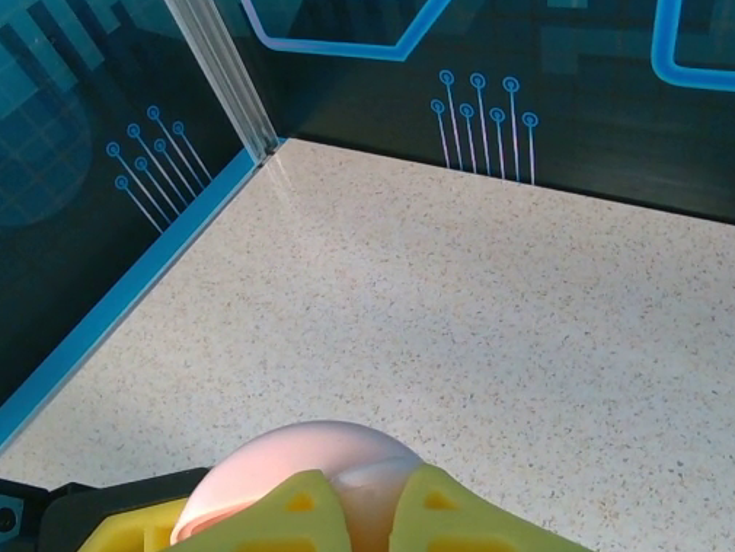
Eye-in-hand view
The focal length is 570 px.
I'd like the distance from the camera to the speckled table at x=550, y=319. Round it. Don't use digits. Answer: fifty-four centimetres
What's the distance from my viewpoint to the surface at x=475, y=264? Round it. Don't use digits. Answer: sixty-one centimetres
I want to know how far the surface at x=112, y=233 is from the camera. Round it. Don't use digits. Answer: seventy-five centimetres
please estimate depth for the surface at x=255, y=337
Round it. Don't use digits. Answer: sixty-two centimetres
Is the surface at x=502, y=305 further back in the scene than the surface at x=713, y=18? Answer: yes
Tell me the distance from the camera to the surface at x=121, y=460. Round it. Don't use digits. Answer: fifty-seven centimetres
